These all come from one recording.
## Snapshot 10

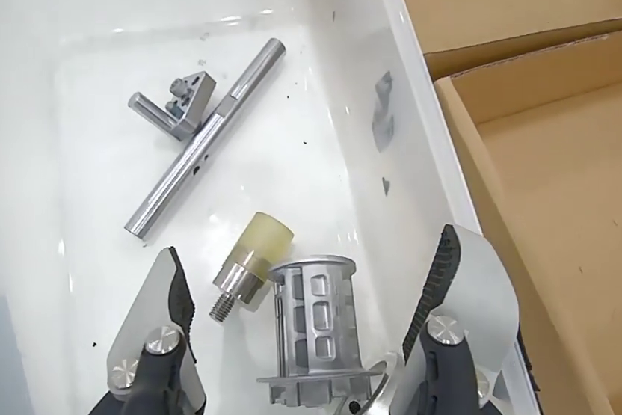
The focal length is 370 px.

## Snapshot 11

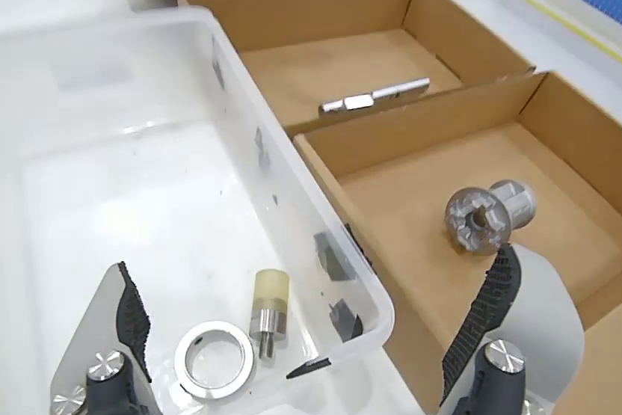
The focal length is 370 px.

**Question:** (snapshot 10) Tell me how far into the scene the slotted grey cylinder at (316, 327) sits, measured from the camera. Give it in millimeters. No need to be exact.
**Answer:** 161 mm

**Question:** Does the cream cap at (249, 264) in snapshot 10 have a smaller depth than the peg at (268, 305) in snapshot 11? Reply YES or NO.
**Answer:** YES

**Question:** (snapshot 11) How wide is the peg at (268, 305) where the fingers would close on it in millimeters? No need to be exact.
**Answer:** 24 mm

